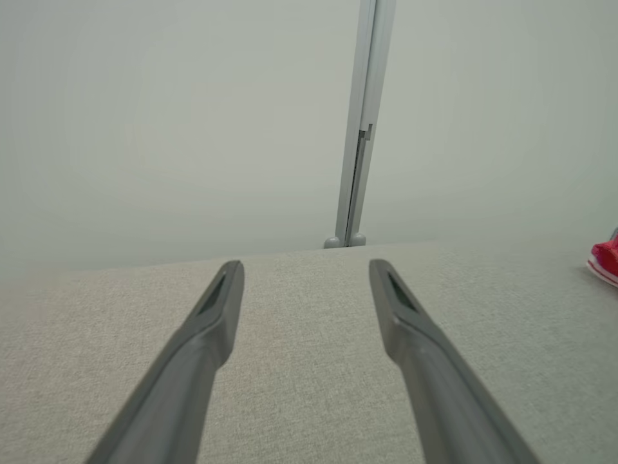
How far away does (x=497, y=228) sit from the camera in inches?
36.30

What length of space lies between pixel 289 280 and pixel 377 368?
15.3cm

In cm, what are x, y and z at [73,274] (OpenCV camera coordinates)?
(-28.9, 5.2, 38.3)

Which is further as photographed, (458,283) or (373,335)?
(458,283)

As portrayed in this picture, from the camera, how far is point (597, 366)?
26.4 cm

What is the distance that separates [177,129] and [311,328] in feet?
1.563

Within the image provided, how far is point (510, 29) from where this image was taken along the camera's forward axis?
675mm

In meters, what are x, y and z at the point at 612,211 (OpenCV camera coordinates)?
(1.037, -0.071, 1.022)

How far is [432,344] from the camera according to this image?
7.1 centimetres

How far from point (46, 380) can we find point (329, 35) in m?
0.647

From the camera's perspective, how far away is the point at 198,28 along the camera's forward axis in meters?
0.535

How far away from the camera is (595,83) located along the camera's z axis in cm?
78.5

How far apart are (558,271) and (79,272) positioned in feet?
2.070

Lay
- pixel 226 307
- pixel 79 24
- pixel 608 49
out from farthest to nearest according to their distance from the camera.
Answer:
pixel 608 49 → pixel 79 24 → pixel 226 307

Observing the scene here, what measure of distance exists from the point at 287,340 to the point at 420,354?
0.222 meters

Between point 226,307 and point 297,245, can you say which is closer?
point 226,307

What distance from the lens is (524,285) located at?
14.95 inches

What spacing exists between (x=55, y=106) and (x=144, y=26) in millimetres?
199

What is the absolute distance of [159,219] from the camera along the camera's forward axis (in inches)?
25.69

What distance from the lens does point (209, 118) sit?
23.60 inches

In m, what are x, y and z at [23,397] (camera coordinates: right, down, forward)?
(-0.208, 0.121, 0.218)

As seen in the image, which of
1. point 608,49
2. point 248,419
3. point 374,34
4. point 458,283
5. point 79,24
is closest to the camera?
point 248,419

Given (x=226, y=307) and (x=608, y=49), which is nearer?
(x=226, y=307)
